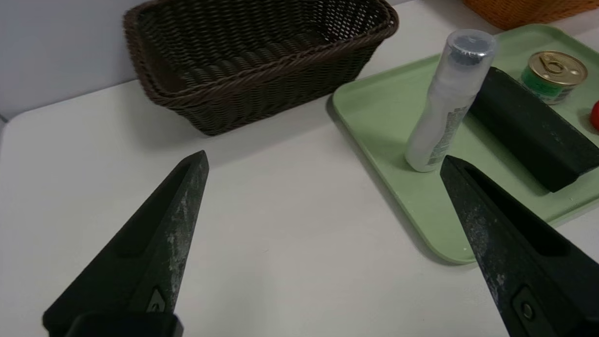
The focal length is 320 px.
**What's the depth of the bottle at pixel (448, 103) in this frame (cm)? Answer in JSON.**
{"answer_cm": 27}

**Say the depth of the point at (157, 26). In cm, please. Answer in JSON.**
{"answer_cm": 42}

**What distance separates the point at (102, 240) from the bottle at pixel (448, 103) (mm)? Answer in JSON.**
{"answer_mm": 370}

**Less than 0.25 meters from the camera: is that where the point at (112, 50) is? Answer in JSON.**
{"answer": false}

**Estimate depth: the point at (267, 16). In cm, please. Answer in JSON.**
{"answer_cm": 47}

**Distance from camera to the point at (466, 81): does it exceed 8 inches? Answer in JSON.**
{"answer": true}

